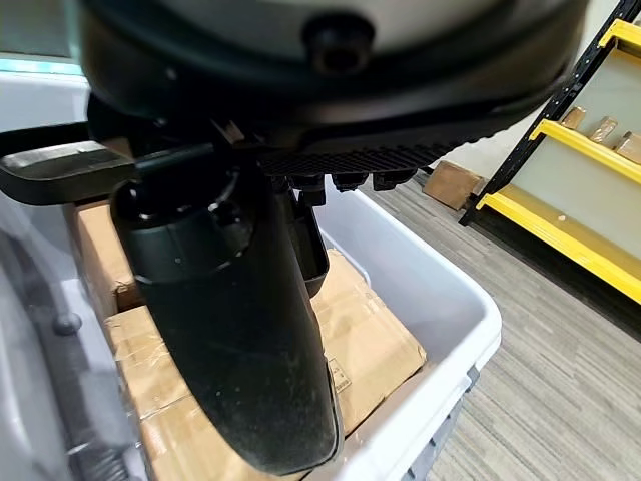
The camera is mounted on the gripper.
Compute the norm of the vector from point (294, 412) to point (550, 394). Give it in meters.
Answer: 1.144 m.
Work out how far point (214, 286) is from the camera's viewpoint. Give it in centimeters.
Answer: 6.2 cm.
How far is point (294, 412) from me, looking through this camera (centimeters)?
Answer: 8.6 cm.
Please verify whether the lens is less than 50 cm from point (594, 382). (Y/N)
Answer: N.
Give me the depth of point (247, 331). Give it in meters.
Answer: 0.069 m.
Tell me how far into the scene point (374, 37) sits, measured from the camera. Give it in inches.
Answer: 1.6 in.
